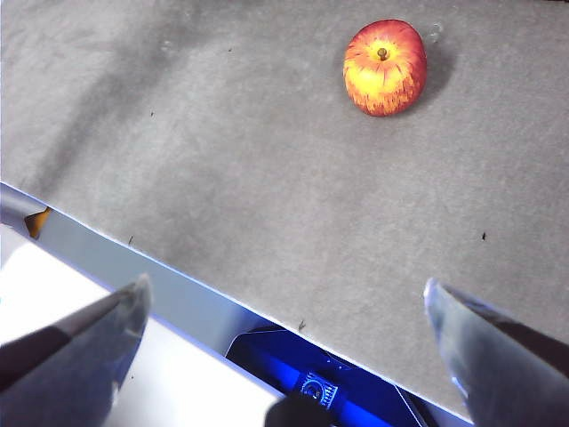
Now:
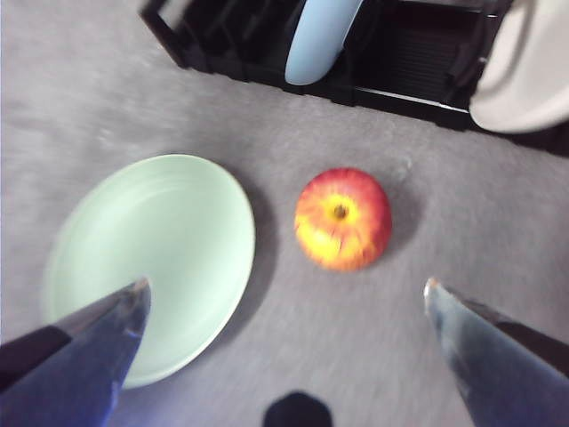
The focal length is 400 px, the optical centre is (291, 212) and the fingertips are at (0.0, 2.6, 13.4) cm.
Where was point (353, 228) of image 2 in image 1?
[395, 63]
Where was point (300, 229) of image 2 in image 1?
[349, 71]
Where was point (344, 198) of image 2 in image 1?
[385, 42]
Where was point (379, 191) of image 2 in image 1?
[415, 33]
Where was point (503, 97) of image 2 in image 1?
out of view
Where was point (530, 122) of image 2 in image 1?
out of view
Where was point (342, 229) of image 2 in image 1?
[385, 65]
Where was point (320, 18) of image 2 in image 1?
out of view
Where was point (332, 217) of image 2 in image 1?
[376, 58]
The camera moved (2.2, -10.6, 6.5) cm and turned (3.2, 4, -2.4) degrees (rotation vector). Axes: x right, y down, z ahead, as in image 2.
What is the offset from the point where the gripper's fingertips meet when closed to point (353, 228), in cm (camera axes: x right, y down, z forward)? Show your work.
Same point in image 1: (395, 63)
Lens distortion: small
Corrected for the turn = (395, 63) rotated by (-3.2, -4, 2.4) degrees = (369, 94)
Parallax in y = 94 - 228 = -134 px
Pixels from centre = 94 - 212 = -118 px
Depth = (focal length * move down - pixels from centre * move ahead) / parallax = (400 * (-10.6) - (-118) * 6.5) / (-134) = (-4240 - (-767)) / (-134) = -3473 / (-134) = 25.9 cm
Right of the camera = (x - centre x) * depth / focal length = (353 - 291) * 25.9 / 400 = 4.0 cm
Down from the camera = (y - centre y) * depth / focal length = (228 - 212) * 25.9 / 400 = 1.0 cm
From the fingertips = (right, down, depth) - fingertips = (4.0, 1.0, 25.9) - (0.0, 2.6, 13.4) = (4.0, -1.6, 12.5) cm
Between the fingers? no
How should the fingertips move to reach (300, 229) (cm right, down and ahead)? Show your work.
Same point in image 1: (349, 71)
Lens distortion: small
Corrected for the turn = (349, 71) rotated by (-3.2, -4, 2.4) degrees = (325, 99)
Parallax in y = 99 - 229 = -130 px
Pixels from centre = 99 - 212 = -113 px
Depth = (focal length * move down - pixels from centre * move ahead) / parallax = (400 * (-10.6) - (-113) * 6.5) / (-130) = (-4240 - (-734.5)) / (-130) = -3505.5 / (-130) = 27.0 cm
Right of the camera = (x - centre x) * depth / focal length = (300 - 291) * 27.0 / 400 = 0.6 cm
Down from the camera = (y - centre y) * depth / focal length = (229 - 212) * 27.0 / 400 = 1.1 cm
From the fingertips = (right, down, depth) - fingertips = (0.6, 1.1, 27.0) - (0.0, 2.6, 13.4) = (0.6, -1.5, 13.6) cm
Between the fingers? no
